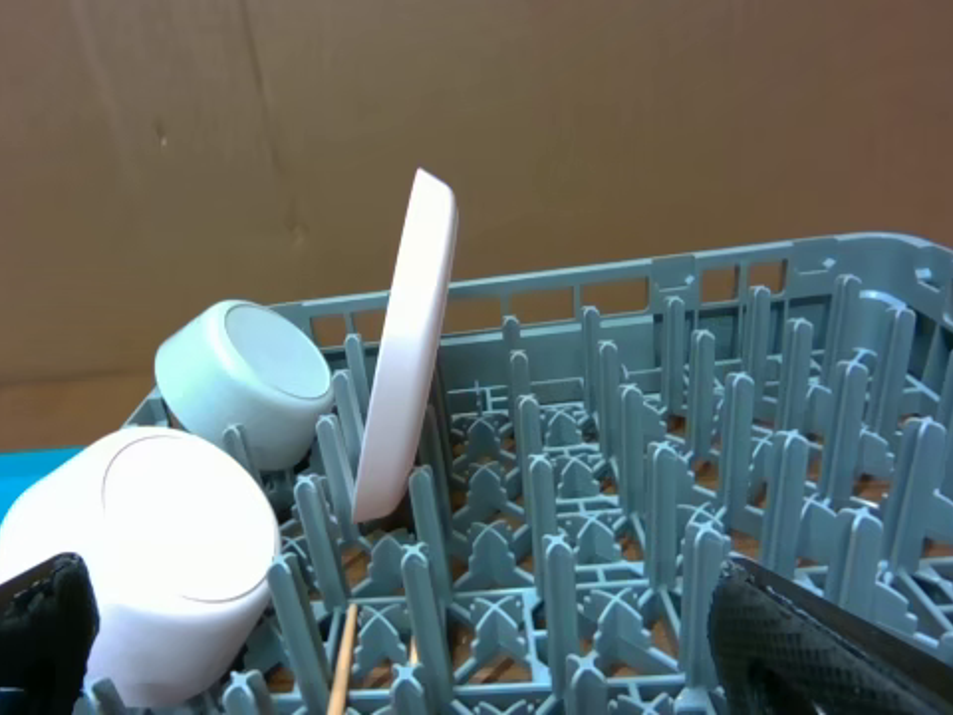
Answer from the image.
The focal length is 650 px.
Does the white bowl at pixel (151, 505) lie on the left-hand or right-hand side of the gripper? Answer in a sentence. Answer: To reach the white bowl at pixel (151, 505), the hand has to go left.
In which direction and by how much should the end effector translate sideways to align with the plate at pixel (425, 257) in inches? Answer in a sentence. Answer: For the fingers to line up with the plate at pixel (425, 257), the hand should shift 0.4 inches right.
How far is it, along the gripper's heading, from the fingertips to the plate at pixel (425, 257) in inches? Answer in a sentence. Answer: The approach-axis offset between the TCP and the plate at pixel (425, 257) is 7.3 inches.
